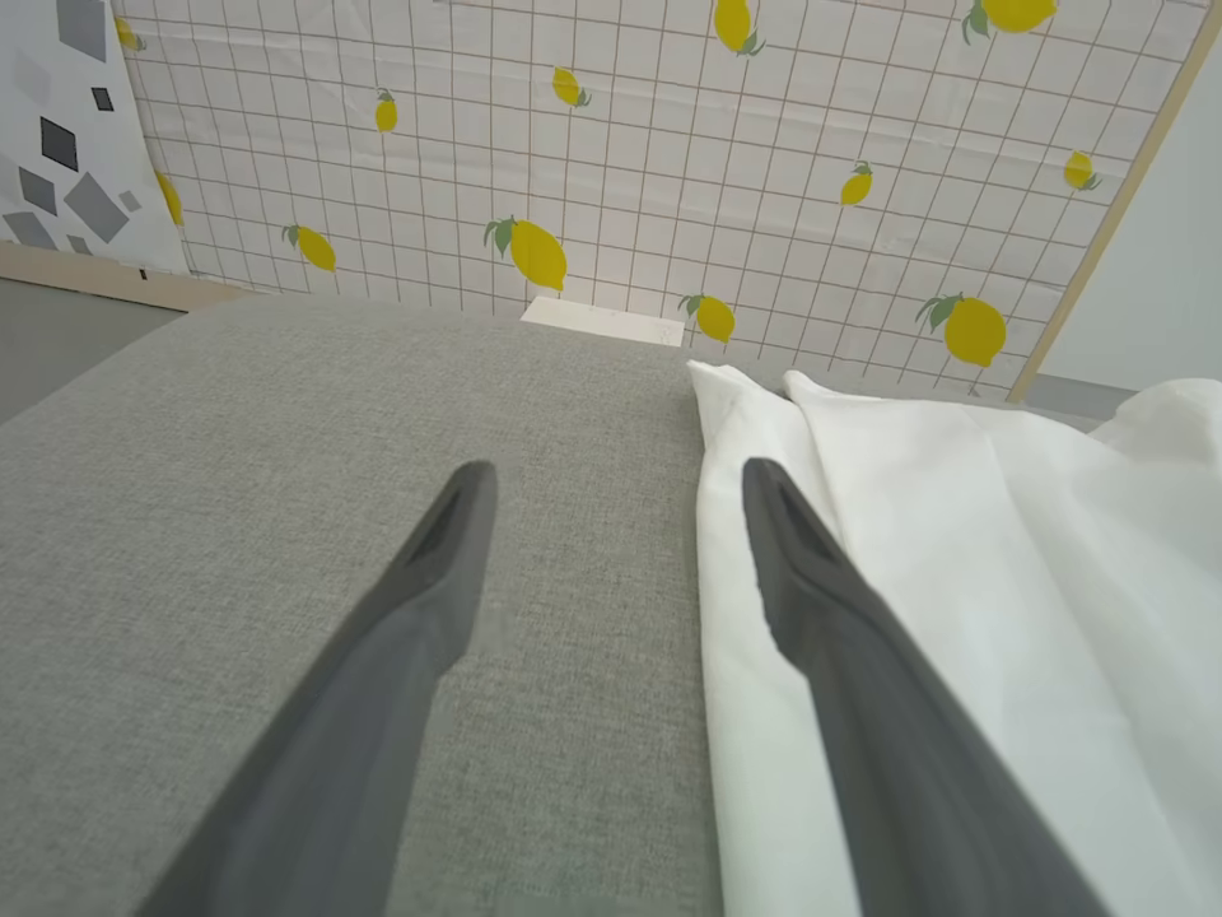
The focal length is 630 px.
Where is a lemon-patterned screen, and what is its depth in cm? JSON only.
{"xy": [610, 153], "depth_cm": 75.7}
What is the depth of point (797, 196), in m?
0.743
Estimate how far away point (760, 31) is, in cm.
65.6
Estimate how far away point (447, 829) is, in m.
0.147
